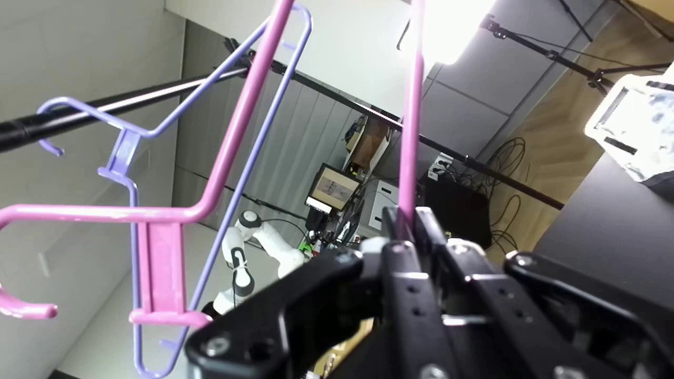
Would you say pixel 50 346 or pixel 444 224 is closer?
pixel 444 224

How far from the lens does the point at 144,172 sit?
4.209 meters

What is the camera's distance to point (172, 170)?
4922mm

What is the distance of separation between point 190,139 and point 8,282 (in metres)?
2.214

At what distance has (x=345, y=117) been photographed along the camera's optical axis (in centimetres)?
378.1

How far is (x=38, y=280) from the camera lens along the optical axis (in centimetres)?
318.6

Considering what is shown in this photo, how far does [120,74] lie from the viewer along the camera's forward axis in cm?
285.6

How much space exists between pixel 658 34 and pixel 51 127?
2590mm

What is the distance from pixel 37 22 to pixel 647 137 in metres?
2.584

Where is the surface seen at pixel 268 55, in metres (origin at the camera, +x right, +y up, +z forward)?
(-0.028, 0.056, 0.157)

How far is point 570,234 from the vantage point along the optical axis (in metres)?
0.749

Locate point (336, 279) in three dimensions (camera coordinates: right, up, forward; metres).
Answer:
(-0.001, -0.025, 0.111)

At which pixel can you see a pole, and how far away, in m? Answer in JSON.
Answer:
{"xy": [158, 95], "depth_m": 0.525}

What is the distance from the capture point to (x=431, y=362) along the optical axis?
0.236 feet

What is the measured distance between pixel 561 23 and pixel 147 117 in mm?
3498

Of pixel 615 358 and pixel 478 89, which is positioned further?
pixel 478 89

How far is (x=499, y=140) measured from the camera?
314.1 centimetres

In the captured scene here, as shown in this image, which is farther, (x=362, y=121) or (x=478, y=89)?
(x=362, y=121)
